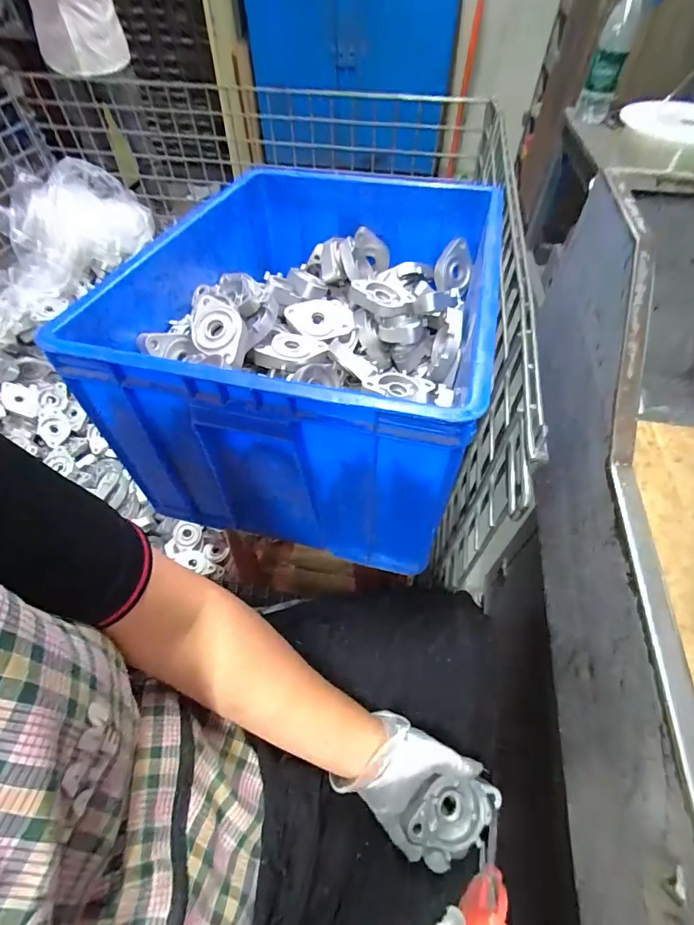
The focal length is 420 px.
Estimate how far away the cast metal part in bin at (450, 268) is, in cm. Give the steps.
Opposite edges: (459, 238), (459, 292)
Real span ≈ 9.0 cm
Span in the image = 292 − 238 = 54 px
Depth = focal length × real span ÷ span in the image = 420 × 9.0 ÷ 54 = 70.0 cm
